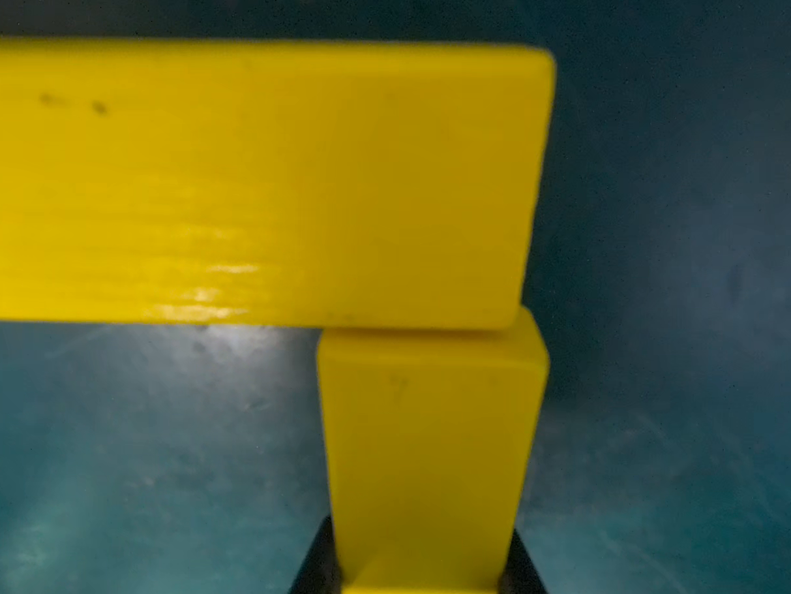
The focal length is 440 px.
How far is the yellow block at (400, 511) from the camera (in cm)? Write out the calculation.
Physical span ≈ 3.0 cm
Edge pixels: (334, 518), (519, 499)
Apparent span = √((519 − 334)² + (518 − 499)²) = 186 px
Depth = focal length × physical span ÷ apparent span = 440 × 3.0 ÷ 186 = 7.1 cm
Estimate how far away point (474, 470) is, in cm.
6.6
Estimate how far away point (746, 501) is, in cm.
9.3
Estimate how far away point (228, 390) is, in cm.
7.9
